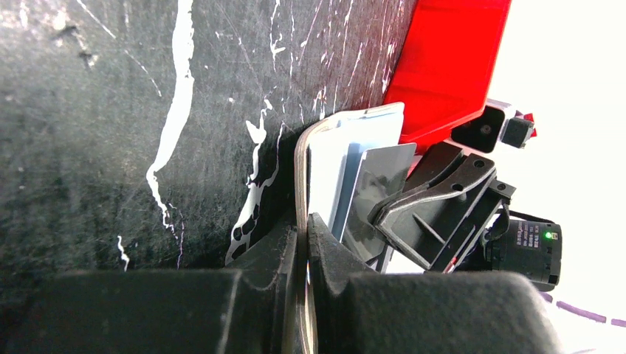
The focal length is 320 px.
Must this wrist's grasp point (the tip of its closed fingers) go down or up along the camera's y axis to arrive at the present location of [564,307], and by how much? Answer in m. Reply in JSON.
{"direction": "down", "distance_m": 0.123}

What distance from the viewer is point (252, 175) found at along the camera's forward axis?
0.112 meters

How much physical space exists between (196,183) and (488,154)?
0.912 ft

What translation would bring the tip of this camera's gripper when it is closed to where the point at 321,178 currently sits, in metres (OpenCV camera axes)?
(0.010, -0.018, 0.013)

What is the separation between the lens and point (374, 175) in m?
0.200

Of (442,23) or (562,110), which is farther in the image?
(562,110)

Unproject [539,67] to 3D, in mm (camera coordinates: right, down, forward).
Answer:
(492, -238, 665)

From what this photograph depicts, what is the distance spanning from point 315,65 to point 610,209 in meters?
0.806

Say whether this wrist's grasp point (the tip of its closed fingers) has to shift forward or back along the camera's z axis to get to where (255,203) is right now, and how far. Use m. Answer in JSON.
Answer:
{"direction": "back", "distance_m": 0.030}

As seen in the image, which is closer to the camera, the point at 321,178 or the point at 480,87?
the point at 321,178

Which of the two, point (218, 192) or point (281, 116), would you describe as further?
point (281, 116)

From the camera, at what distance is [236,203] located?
0.352 feet

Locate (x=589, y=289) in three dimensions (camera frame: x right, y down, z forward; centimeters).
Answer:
(60.9, 23.6, 68.0)

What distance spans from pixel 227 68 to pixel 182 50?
0.016 m

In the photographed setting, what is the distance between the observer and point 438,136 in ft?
0.909

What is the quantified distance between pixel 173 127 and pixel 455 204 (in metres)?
0.234

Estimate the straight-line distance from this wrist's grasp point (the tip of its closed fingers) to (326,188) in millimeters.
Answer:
28

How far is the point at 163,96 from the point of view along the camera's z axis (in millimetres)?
70

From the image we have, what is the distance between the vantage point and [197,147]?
83 mm

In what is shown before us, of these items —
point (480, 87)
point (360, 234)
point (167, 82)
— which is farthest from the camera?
point (480, 87)

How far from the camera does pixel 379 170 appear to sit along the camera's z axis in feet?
0.660

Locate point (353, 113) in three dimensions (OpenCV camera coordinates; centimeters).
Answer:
(2.6, -3.8, 17.9)

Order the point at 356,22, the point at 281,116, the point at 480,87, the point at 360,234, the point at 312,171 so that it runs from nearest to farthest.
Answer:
the point at 281,116
the point at 312,171
the point at 356,22
the point at 360,234
the point at 480,87

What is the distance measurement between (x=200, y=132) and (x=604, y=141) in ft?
2.745

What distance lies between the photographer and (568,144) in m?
0.660

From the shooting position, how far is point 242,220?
113 mm
